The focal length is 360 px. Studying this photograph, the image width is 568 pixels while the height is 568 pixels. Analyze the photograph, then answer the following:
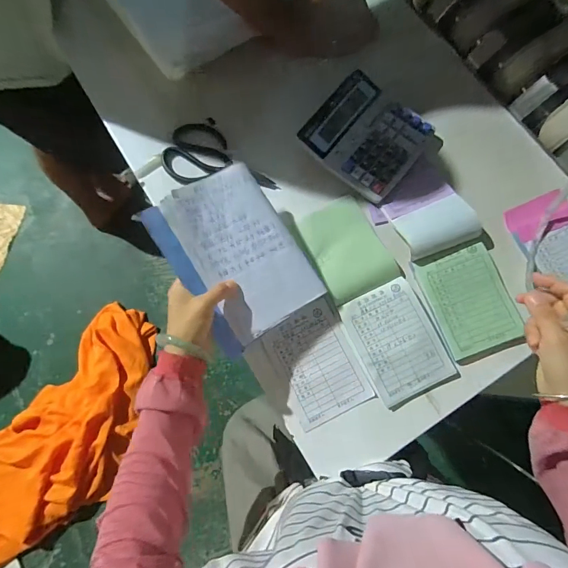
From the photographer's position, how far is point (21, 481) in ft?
3.993

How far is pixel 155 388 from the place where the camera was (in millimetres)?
372

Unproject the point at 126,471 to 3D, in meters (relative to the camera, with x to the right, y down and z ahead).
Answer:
(-0.155, 0.185, 0.353)

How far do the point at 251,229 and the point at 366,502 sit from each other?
328 millimetres

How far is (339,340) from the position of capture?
494 mm

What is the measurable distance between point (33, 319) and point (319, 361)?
1.309 meters

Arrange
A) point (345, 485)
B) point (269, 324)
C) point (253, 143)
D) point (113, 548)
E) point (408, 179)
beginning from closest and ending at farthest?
point (113, 548) < point (345, 485) < point (269, 324) < point (408, 179) < point (253, 143)

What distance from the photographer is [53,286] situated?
4.556 feet

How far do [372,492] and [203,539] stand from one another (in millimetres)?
1042

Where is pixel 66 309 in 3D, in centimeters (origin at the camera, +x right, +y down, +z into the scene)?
(-83.6, 9.7, 137.8)

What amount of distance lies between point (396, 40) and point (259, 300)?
493mm

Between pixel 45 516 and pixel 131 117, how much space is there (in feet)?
4.152

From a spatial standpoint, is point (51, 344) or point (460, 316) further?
point (51, 344)

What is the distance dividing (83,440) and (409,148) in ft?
4.178

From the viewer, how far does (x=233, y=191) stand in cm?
47.0

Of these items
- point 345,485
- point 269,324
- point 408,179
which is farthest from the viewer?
point 408,179

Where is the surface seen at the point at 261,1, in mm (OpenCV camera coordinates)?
(-35, -443, 562)

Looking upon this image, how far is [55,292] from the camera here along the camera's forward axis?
138.6 cm

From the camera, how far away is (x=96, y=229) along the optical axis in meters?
1.436

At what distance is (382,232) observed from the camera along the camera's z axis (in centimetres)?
52.7

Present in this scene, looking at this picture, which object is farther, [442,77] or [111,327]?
[111,327]

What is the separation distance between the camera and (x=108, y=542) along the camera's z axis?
32.3 cm

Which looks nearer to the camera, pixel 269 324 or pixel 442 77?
pixel 269 324
